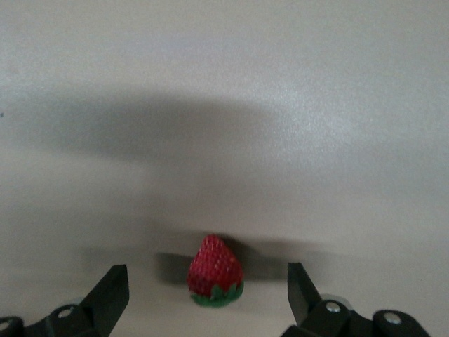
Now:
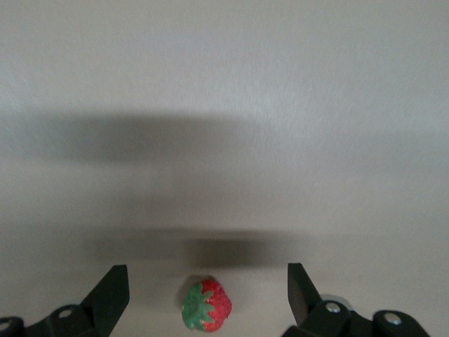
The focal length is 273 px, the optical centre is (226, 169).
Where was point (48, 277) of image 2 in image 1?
[172, 326]
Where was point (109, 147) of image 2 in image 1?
[263, 199]
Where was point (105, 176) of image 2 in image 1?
[253, 229]
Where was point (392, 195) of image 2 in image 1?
out of view
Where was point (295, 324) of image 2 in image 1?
on the gripper
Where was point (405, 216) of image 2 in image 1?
out of view
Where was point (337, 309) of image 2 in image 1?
on the gripper
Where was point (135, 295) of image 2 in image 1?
out of view
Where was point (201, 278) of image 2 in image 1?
out of view
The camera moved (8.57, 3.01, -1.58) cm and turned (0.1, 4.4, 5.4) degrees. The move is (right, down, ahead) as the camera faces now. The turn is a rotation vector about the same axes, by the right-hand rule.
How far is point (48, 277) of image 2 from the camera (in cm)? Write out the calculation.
Match in image 1: (172, 326)
Lens distortion: small
Corrected for the turn = (172, 326) rotated by (-0.1, -4.4, -5.4) degrees = (165, 335)
Disparity in x = 165 - 48 = 117 px
Pixels from centre = 165 - 226 = -61 px
Depth = (focal length · move right - pixels from centre · move ahead) / disparity = (273 · 8.57 - (-61) · (-1.58)) / 117 = (2339.61 - 96.38) / 117 = 2243.23 / 117 = 19.2 cm
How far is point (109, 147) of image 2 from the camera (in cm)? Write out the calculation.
Match in image 1: (263, 199)
Lens distortion: small
Corrected for the turn = (263, 199) rotated by (-0.1, -4.4, -5.4) degrees = (245, 197)
Disparity in x = 245 - 109 = 136 px
Pixels from centre = 245 - 226 = 19 px
Depth = (focal length · move right - pixels from centre · move ahead) / disparity = (273 · 8.57 - 19 · (-1.58)) / 136 = (2339.61 - (-30.02)) / 136 = 2369.63 / 136 = 17.4 cm
